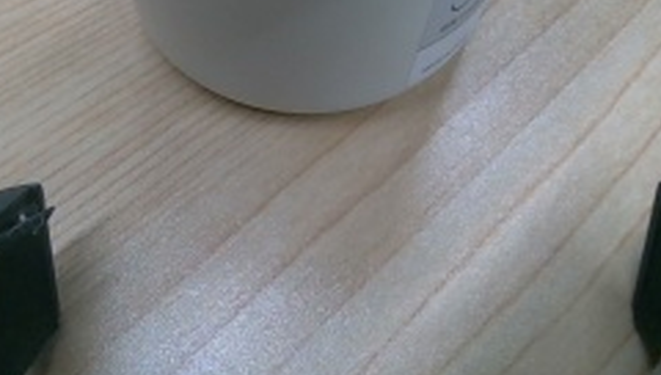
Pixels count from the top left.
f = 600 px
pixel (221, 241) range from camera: 11.6 centimeters.
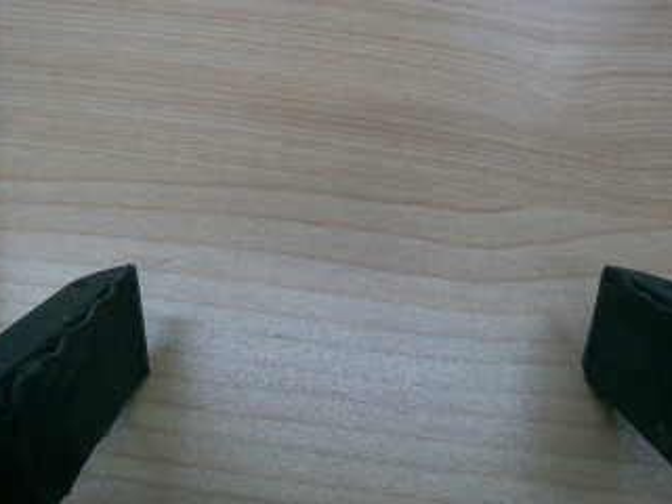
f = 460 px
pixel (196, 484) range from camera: 8.6 centimeters.
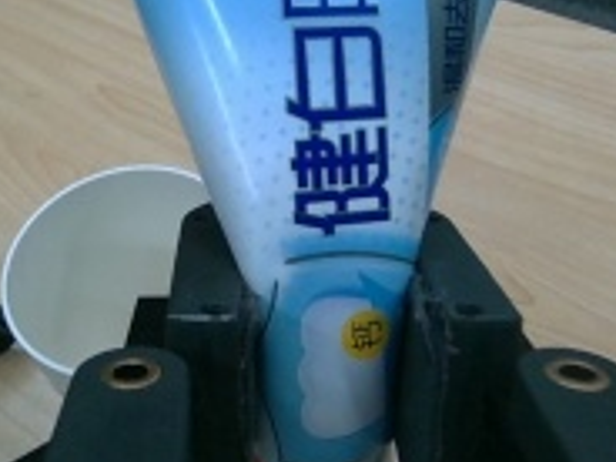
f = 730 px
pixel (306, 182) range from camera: 8.0 centimeters.
